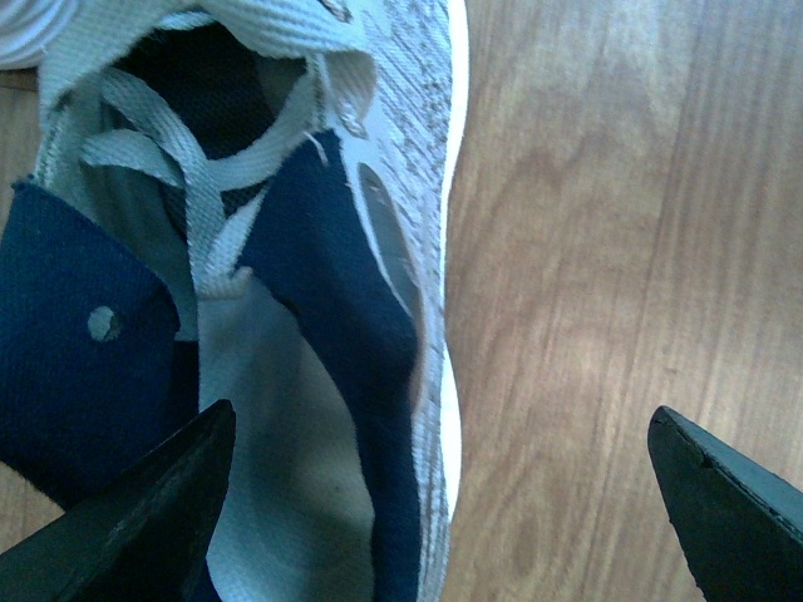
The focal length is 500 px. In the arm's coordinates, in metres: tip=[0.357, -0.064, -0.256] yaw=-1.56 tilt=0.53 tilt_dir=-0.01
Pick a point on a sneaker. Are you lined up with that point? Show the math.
Sneaker: pixel (193, 200)
Spot straight below the gripper: (440, 419)
Offset right in the picture ≈ -0.049 m
Offset up in the picture ≈ 0.042 m
Picture right, in the arm's axes = (cos(yaw), sin(yaw)) = (cos(-1.56), sin(-1.56)) = (0.011, -1.000)
Picture up, in the arm's axes = (-sin(yaw), cos(yaw)) = (1.000, 0.011)
Move = offset right × picture right + offset up × picture up = -0.049 × (0.011, -1.000) + 0.042 × (1.000, 0.011) = (0.041, 0.049) m
Target = tip + move = (0.357, -0.064) + (0.041, 0.049) = (0.398, -0.015) m
Length of the move = √(0.041² + 0.049²) = 0.064 m
Lined up (within 0.02 m)? 0.064 ≥ 0.02, so no
